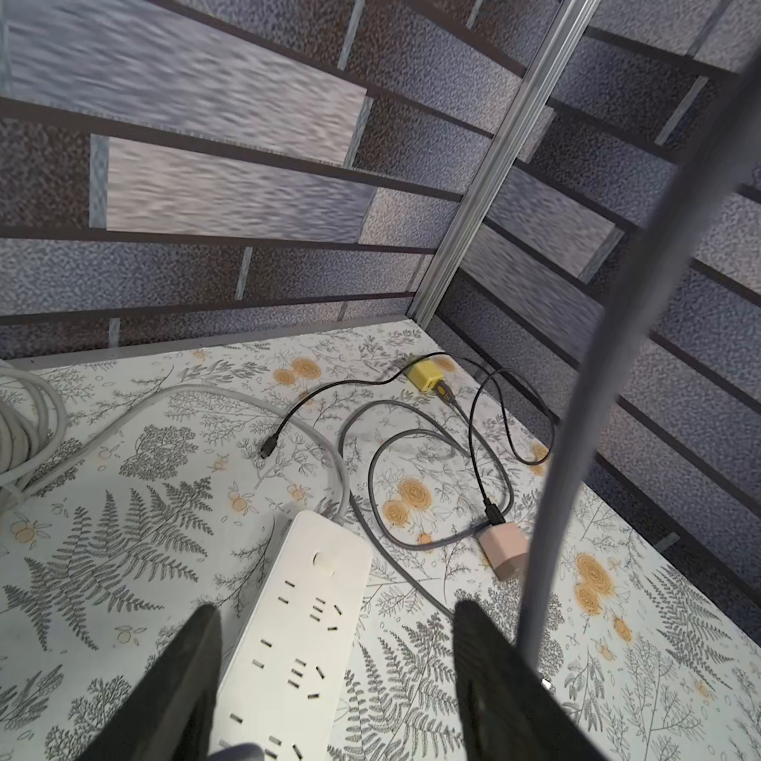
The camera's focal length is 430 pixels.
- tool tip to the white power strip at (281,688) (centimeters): 21.5
